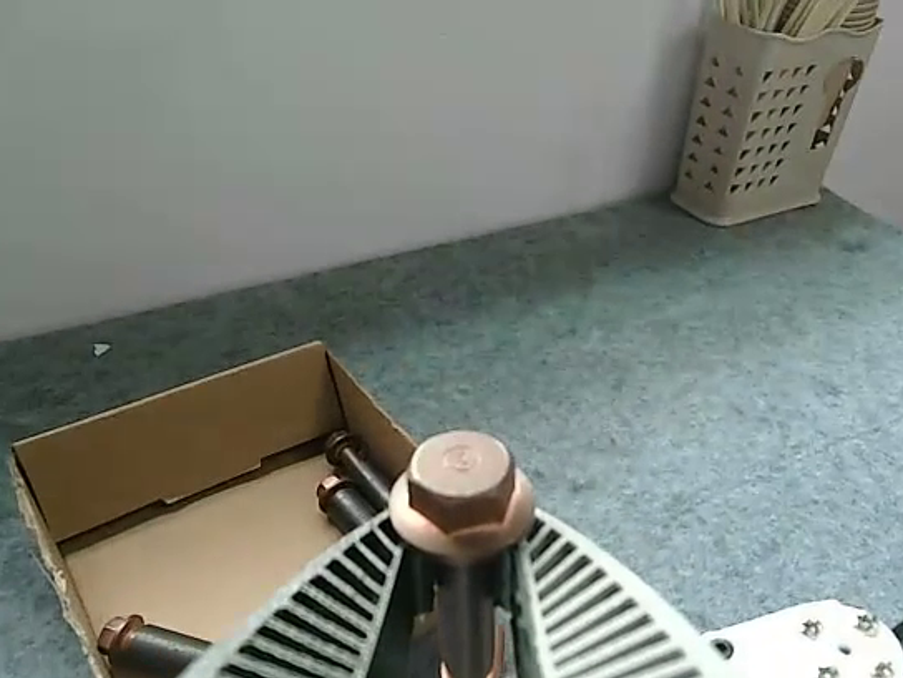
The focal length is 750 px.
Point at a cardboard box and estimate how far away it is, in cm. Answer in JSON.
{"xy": [171, 510], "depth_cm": 36.6}
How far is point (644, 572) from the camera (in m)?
0.364
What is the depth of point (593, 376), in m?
0.481
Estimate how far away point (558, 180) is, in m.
0.631
